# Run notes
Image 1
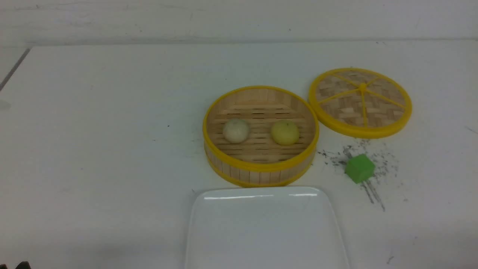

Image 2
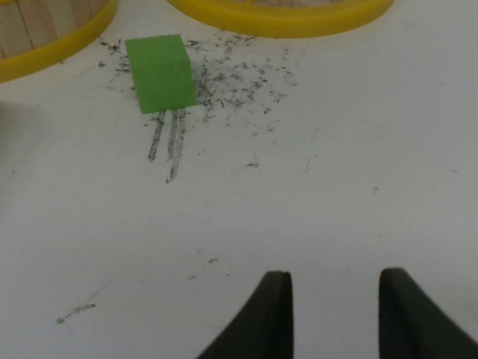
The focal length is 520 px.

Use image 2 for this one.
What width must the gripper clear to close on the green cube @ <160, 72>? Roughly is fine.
About 4 centimetres
